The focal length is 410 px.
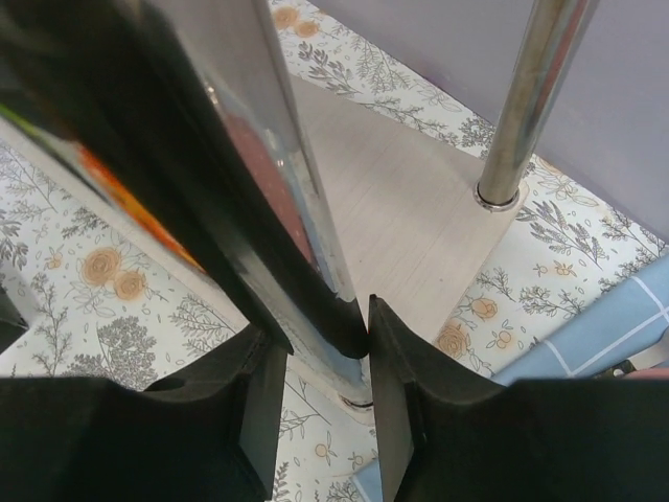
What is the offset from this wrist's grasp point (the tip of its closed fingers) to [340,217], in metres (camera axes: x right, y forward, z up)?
(0.005, 0.157, 0.048)

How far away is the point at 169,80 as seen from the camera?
1.98 inches

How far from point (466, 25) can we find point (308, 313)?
13.85 inches

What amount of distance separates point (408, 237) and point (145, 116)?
25.2 cm

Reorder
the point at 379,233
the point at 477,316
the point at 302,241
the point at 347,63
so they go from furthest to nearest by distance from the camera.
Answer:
the point at 347,63
the point at 477,316
the point at 379,233
the point at 302,241

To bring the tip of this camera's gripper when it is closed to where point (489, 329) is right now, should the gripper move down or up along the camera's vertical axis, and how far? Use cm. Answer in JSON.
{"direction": "down", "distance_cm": 3.8}

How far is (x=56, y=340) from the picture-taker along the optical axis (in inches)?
14.25

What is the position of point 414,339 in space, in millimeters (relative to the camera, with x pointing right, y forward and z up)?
(20, 103, -21)

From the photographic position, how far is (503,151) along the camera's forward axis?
241 mm

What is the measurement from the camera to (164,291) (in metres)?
0.37

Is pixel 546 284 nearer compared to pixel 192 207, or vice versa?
pixel 192 207

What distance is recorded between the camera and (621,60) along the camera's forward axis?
0.897ft

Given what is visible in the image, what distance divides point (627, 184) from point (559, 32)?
0.677 ft

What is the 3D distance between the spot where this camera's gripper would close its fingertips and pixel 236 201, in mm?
89

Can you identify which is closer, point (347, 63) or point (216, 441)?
point (216, 441)

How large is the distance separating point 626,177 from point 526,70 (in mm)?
188

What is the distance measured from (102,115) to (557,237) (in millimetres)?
354

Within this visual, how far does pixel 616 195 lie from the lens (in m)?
0.33

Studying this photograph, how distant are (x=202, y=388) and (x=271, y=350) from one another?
0.122ft

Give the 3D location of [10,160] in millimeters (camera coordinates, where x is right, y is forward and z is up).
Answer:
(-371, 465, 109)

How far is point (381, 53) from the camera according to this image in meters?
0.45

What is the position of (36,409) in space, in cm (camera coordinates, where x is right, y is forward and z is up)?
(-2.4, 3.2, -1.2)

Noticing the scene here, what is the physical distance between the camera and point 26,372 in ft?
1.16

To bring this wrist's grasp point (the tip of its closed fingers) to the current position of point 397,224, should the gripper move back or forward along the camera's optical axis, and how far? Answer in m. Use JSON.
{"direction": "forward", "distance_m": 0.148}

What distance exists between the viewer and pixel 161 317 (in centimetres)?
35.6

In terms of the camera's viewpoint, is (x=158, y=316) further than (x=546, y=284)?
Yes

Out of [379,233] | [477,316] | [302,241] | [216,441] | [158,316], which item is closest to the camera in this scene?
[216,441]
